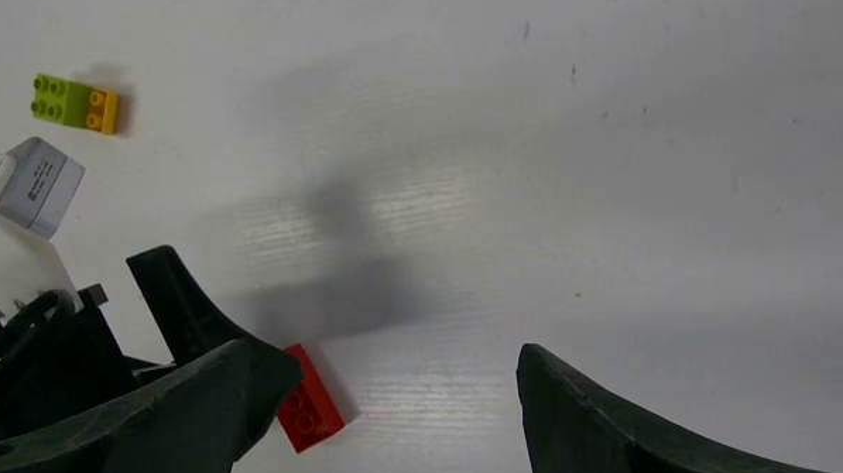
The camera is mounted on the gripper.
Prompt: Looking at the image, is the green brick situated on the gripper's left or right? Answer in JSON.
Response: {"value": "left"}

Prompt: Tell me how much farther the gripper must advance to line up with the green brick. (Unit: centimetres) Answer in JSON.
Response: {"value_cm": 27}

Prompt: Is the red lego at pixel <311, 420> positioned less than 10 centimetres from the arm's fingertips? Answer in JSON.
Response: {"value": false}

